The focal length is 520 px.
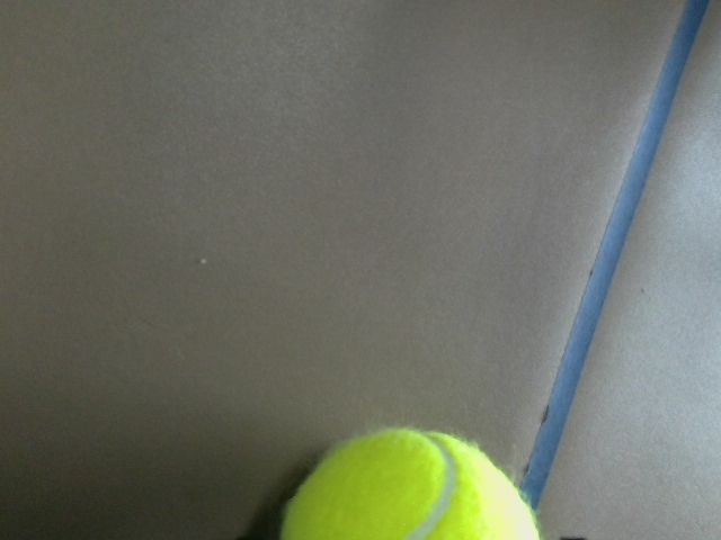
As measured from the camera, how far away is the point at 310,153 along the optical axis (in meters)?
0.161

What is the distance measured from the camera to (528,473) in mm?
188

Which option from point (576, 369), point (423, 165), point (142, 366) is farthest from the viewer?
point (576, 369)

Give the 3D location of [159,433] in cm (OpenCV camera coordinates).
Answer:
(-5.7, 4.7, 14.7)

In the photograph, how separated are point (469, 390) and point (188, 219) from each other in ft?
0.353

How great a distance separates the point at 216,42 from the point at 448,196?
0.086 metres

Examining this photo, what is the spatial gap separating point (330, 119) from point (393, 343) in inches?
2.92

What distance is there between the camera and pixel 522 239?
187 millimetres

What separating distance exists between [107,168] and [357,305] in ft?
0.269

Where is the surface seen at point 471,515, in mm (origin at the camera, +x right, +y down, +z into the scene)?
(25, 56, 117)

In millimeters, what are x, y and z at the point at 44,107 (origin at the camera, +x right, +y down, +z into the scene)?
(-84, -42, 137)

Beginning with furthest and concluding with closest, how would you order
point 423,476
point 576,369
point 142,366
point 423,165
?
1. point 576,369
2. point 423,165
3. point 142,366
4. point 423,476

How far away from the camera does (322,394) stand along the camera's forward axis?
0.162 m

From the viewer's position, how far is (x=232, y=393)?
0.503ft

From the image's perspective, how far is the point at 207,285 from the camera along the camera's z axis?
0.494ft

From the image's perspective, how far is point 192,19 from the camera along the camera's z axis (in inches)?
5.85

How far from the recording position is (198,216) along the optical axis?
5.89 inches

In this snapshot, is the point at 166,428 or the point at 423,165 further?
the point at 423,165

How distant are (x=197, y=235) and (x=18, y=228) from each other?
0.044 meters

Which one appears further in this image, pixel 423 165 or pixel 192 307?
pixel 423 165

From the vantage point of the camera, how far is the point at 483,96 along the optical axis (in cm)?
18.1

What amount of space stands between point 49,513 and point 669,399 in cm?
22.0

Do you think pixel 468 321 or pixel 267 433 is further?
pixel 468 321
